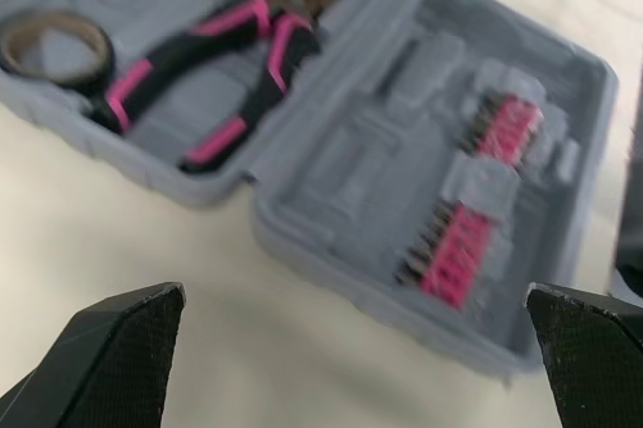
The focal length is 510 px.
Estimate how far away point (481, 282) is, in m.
0.198
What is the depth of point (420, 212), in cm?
20.4
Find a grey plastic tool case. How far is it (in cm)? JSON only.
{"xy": [351, 162], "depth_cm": 20.6}
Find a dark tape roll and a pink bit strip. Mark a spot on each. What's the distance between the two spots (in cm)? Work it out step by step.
Dark tape roll: pixel (22, 33), depth ~ 19.8 cm
Pink bit strip: pixel (227, 133), depth ~ 19.0 cm
Gap in the image plane ~ 9.2 cm
Depth gap = 19.8 - 19.0 = 0.8 cm
Total distance = sqrt(gap in the image plane**2 + depth gap**2) = sqrt(9.2**2 + 0.8**2) = 9.2 cm
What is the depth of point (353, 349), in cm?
17.6
